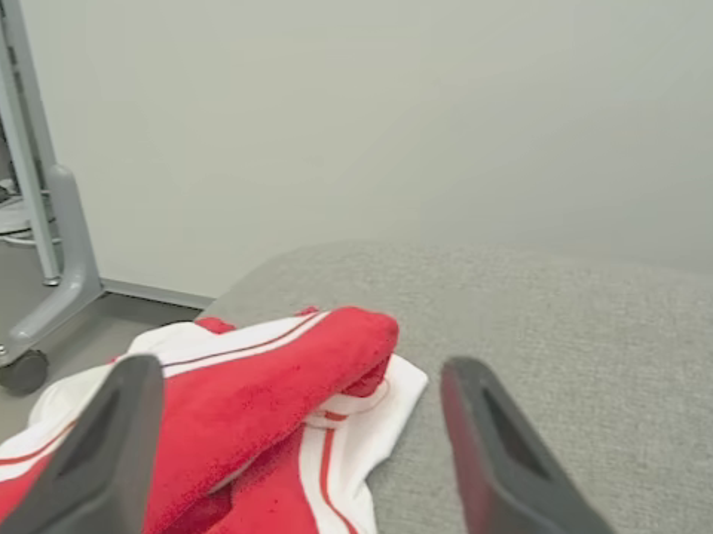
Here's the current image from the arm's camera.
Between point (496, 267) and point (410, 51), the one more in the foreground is point (496, 267).
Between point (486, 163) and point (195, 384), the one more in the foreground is point (195, 384).
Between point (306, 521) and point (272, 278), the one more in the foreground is point (306, 521).
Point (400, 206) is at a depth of 80 cm.
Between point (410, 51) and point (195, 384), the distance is 55 cm.
